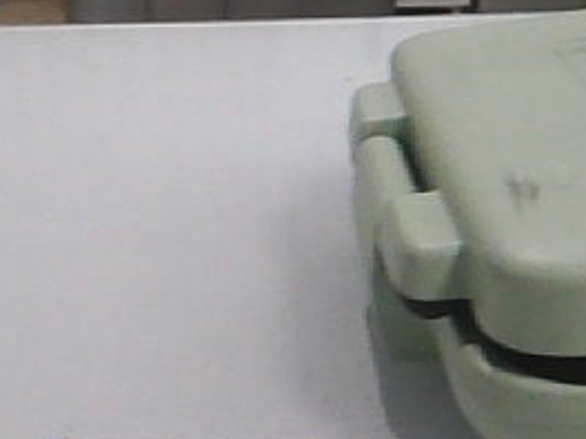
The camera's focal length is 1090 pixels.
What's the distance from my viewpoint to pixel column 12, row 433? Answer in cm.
approximately 42.0 cm

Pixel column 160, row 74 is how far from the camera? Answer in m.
approximately 0.804 m

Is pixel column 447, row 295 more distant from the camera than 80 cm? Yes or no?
no

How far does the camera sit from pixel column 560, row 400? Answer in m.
approximately 0.351 m

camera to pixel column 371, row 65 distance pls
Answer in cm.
approximately 81.4 cm

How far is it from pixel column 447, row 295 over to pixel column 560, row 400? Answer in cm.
approximately 5.0 cm

